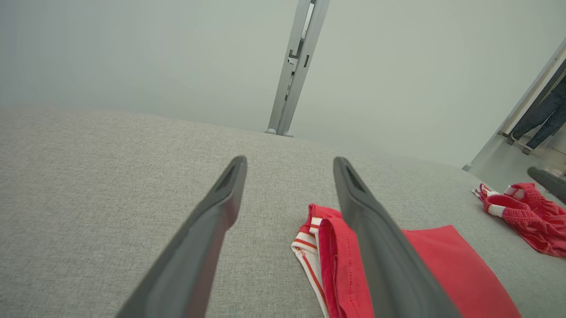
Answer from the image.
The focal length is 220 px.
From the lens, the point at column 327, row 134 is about 0.812 meters away.
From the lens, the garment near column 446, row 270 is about 0.199 meters away.
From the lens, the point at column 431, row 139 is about 0.910 meters away.
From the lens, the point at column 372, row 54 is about 0.676 meters away.
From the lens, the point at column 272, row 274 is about 0.195 meters away.
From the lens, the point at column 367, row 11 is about 0.606 meters away.
